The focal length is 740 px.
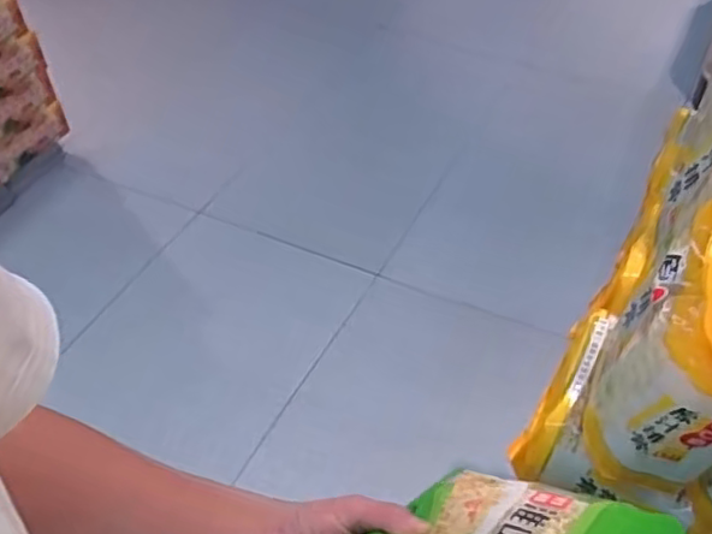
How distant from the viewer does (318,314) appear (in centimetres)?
203.9

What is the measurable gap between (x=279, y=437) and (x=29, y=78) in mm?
1258

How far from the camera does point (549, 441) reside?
2.141ft

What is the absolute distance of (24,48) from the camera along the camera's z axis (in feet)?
7.058

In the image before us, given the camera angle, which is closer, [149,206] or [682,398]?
[682,398]

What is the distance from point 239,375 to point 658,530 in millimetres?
1608

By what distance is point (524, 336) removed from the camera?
1910 mm

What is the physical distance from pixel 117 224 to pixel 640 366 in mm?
2027

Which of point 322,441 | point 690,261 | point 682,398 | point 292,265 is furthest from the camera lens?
point 292,265

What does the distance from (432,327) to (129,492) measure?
58.94 inches

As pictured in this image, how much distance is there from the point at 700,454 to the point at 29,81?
7.075 feet

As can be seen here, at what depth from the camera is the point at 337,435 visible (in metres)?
1.871

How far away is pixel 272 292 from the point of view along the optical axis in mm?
2103

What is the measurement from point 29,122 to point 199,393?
3.351 ft

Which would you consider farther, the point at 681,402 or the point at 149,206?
the point at 149,206

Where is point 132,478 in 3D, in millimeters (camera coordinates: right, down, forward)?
(-158, 150, 531)

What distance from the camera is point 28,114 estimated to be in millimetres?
2294

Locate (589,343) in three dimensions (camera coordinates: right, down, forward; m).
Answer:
(0.223, 0.073, 0.695)

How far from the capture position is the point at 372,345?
1.980m

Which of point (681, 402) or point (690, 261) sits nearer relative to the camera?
point (681, 402)

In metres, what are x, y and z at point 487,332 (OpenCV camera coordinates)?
(0.348, 0.174, 1.943)

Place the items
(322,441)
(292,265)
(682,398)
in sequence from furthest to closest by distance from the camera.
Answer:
(292,265) → (322,441) → (682,398)

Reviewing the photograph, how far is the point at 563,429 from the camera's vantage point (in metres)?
0.651
